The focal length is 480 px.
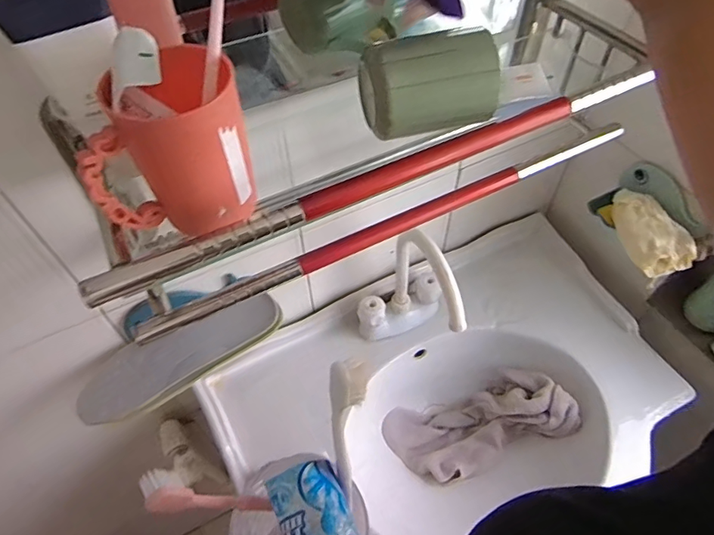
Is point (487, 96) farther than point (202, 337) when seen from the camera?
No

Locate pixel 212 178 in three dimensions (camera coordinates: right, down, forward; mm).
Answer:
(-99, -61, 330)

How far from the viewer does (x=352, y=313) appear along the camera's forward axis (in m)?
0.788

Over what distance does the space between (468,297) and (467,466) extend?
0.285 meters

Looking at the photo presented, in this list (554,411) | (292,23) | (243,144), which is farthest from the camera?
(554,411)

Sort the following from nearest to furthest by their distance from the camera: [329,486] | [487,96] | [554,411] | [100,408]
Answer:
[329,486], [487,96], [100,408], [554,411]

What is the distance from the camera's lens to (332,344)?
30.50 inches

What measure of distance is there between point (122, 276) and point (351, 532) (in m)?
0.208

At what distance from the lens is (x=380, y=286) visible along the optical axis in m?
0.774

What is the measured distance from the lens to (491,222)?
0.805 meters

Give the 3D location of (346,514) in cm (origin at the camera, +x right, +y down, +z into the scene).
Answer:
(-0.6, 12.8, 24.9)

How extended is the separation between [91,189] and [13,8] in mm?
118

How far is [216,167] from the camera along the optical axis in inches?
12.74

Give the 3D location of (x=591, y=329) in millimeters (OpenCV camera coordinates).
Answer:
(394, 104, 808)

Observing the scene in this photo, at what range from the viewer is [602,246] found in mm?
782

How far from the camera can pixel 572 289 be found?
32.94 inches

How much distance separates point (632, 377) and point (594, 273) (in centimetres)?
18.2

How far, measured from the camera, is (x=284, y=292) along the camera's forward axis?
2.398 feet

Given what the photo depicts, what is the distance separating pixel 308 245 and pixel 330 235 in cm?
3.5

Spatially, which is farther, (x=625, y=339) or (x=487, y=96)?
(x=625, y=339)

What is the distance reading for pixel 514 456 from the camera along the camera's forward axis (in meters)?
0.752

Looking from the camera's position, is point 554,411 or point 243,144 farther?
point 554,411

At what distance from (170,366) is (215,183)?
31.6 centimetres
